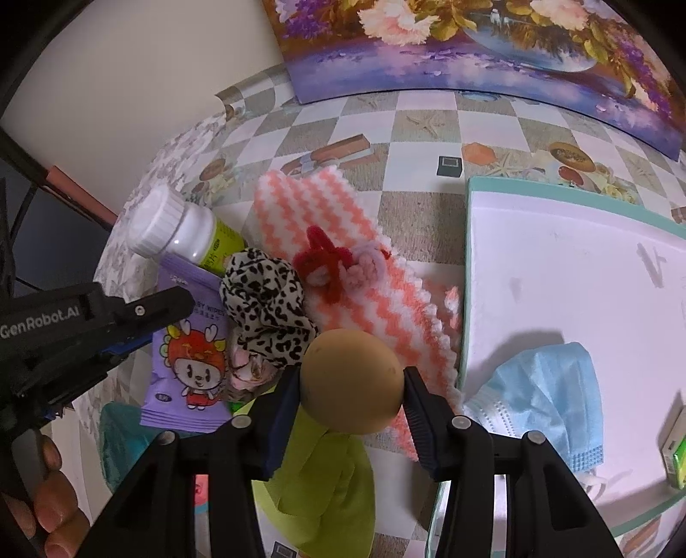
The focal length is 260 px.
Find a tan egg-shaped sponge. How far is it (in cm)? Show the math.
Position in the image: (351, 376)
Edges: (300, 377), (403, 385)
Apparent size = √((403 − 300)² + (385 − 377)²) = 103 px
Real size ≈ 4.3 cm
Depth = focal length × real size ÷ apparent size = 260 × 4.3 ÷ 103 = 10.9 cm
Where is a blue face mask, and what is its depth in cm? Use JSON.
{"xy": [546, 390], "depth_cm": 10.2}
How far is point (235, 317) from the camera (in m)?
0.149
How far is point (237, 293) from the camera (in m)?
0.146
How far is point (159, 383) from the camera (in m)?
0.107
